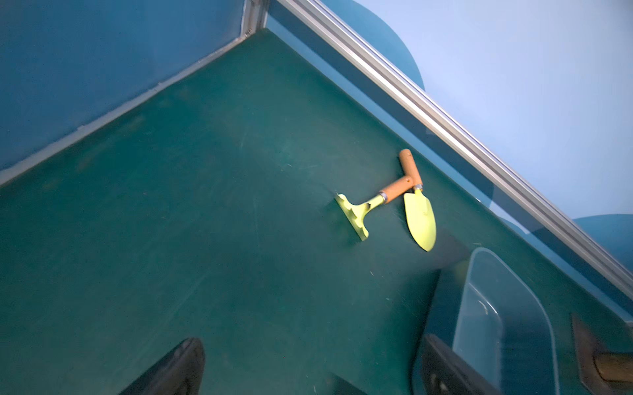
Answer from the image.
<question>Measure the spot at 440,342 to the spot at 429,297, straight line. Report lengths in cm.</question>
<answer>27</answer>
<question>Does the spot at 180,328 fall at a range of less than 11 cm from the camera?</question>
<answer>No</answer>
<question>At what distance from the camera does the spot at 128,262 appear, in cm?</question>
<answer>20</answer>
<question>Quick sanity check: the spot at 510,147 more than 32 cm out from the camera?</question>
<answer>Yes</answer>
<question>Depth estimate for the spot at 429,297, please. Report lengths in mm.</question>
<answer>322</answer>
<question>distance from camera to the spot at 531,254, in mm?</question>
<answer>498</answer>
